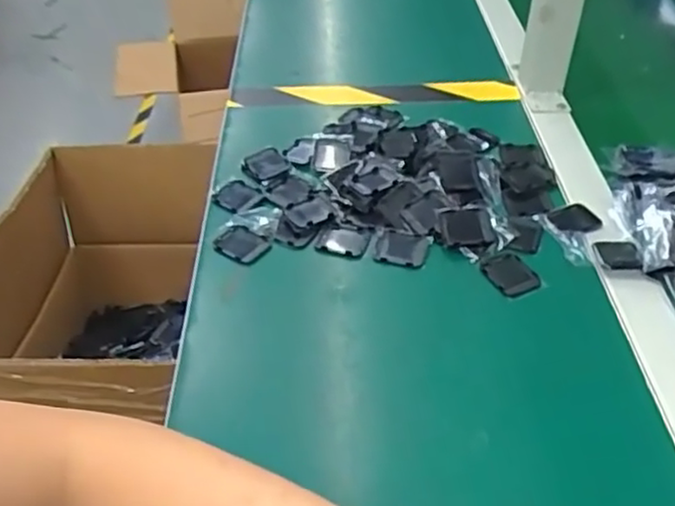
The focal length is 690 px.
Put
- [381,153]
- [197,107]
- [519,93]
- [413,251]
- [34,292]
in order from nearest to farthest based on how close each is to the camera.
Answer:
1. [413,251]
2. [381,153]
3. [519,93]
4. [34,292]
5. [197,107]

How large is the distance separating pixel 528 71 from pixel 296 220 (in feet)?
1.170

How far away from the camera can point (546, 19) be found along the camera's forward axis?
679 mm

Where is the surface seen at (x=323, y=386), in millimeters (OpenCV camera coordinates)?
(-9, 84, 430)

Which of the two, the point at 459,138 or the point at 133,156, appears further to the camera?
the point at 133,156

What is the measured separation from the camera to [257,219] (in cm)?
55.7

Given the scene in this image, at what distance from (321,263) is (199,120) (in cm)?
126.4

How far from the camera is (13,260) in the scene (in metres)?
0.944

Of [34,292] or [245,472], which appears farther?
[34,292]

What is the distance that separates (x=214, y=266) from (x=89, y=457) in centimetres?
21.6

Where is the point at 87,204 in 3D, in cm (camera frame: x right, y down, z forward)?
(-33.6, -6.6, 92.2)

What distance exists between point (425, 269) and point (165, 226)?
0.529 m

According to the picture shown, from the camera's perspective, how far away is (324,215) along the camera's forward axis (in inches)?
21.90

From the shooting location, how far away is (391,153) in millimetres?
602

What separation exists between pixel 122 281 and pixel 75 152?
199 mm

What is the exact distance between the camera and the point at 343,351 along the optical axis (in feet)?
1.477

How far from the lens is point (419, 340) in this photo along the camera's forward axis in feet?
1.486

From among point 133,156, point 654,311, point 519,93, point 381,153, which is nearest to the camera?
point 654,311

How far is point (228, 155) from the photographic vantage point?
2.067 feet

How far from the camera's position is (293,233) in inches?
21.35

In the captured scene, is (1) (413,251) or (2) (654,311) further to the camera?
(1) (413,251)

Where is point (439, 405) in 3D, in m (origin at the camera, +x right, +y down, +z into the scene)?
(0.062, 0.093, 0.418)

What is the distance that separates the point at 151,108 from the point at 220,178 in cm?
176.8
